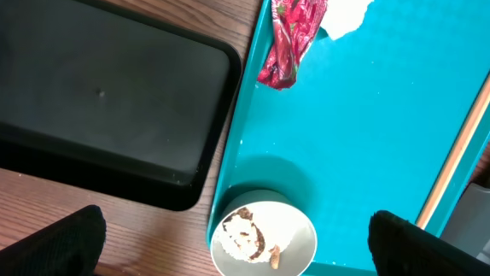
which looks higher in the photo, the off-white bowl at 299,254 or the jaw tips The jaw tips
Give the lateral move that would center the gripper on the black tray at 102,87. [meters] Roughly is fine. Left by 0.15 m
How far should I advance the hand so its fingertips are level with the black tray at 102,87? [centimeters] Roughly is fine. Approximately 21 cm
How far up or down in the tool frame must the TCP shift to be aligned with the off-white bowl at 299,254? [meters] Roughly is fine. Down by 0.22 m
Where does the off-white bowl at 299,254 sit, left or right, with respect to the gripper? Right
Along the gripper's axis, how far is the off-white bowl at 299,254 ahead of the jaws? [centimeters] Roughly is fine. Approximately 16 cm
